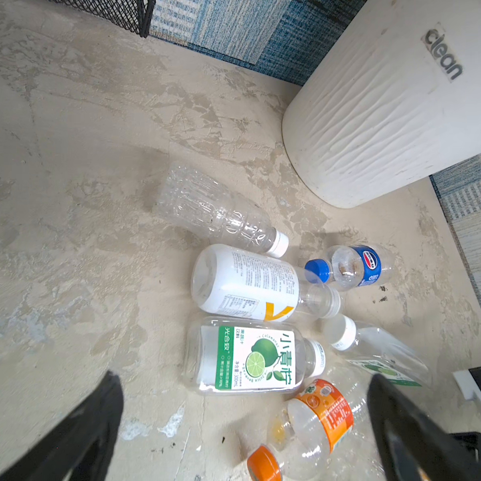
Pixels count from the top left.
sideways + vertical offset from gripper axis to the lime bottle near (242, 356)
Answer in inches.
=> Move 0.2 inches to the left and 5.2 inches down.
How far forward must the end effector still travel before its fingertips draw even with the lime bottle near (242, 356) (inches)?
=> I'd say 4.8 inches.
